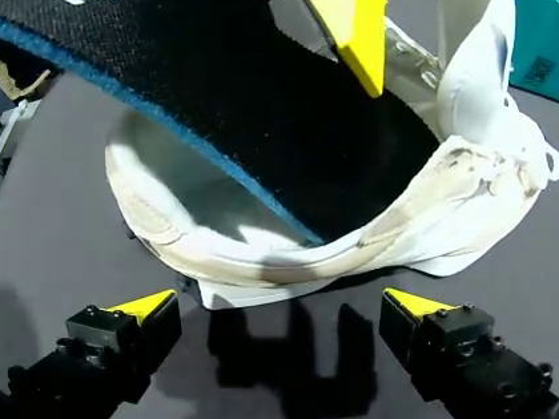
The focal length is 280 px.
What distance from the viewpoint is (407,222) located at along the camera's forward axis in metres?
0.09

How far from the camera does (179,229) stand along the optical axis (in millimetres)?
87

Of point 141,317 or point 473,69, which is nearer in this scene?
point 473,69

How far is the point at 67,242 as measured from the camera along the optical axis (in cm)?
18.8

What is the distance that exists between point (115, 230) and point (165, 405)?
0.13 meters

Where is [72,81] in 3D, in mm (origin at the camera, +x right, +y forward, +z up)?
(-276, 271, 165)

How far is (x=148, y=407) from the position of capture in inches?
5.56

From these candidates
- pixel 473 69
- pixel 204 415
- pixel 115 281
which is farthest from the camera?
pixel 115 281

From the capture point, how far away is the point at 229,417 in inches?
5.54

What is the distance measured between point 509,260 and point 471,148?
0.16m

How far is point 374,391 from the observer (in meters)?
0.14

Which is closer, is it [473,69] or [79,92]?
[473,69]

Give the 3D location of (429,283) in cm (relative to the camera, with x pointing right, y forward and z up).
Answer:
(10.0, 16.6, -5.1)

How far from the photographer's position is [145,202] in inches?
3.12

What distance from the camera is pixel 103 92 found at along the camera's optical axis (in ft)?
0.83

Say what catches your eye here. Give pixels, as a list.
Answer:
- shoe [249,240]

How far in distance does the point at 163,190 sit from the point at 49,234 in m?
0.20

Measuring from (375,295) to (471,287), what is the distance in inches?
2.97
